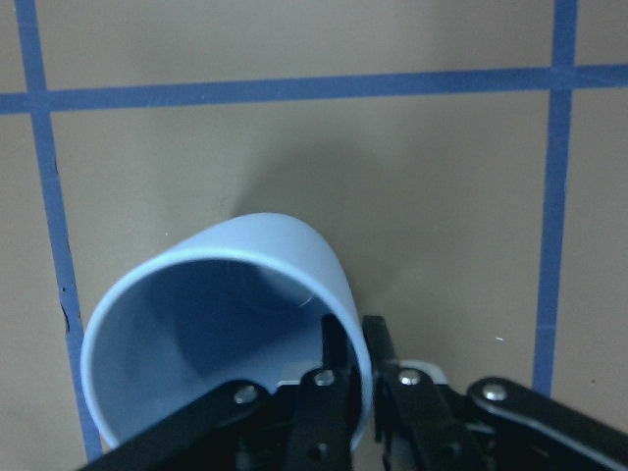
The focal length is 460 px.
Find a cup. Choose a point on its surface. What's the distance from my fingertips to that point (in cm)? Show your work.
Where the fingertips would meet: pixel (355, 345), depth ≈ 15.9 cm
Cup: pixel (230, 304), depth ≈ 21.8 cm
Ahead = object depth - fingertip depth = 21.8 - 15.9 = 5.9 cm
Right of the fingertips ≈ -5.5 cm
Down from the fingertips ≈ -0.5 cm
Distance = √(ahead² + right² + down²) = √(5.9² + (-5.5)² + (-0.5)²) = 8.1 cm
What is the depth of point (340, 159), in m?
0.212
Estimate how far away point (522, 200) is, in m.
0.211
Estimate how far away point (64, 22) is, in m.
0.206
